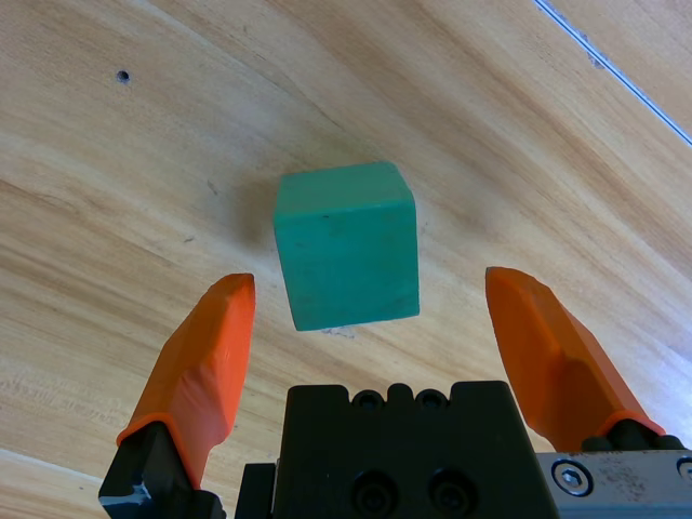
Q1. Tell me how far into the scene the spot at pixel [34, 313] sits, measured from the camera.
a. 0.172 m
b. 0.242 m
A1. a. 0.172 m

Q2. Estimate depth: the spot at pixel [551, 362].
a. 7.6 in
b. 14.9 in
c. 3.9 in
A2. c. 3.9 in

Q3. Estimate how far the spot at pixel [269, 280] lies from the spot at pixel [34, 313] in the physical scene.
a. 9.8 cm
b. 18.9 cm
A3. a. 9.8 cm

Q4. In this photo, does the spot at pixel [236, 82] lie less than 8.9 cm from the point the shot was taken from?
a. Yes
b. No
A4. b. No

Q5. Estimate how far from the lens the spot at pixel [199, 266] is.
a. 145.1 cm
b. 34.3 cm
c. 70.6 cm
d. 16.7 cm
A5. d. 16.7 cm

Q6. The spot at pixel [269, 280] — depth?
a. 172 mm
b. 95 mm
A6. a. 172 mm

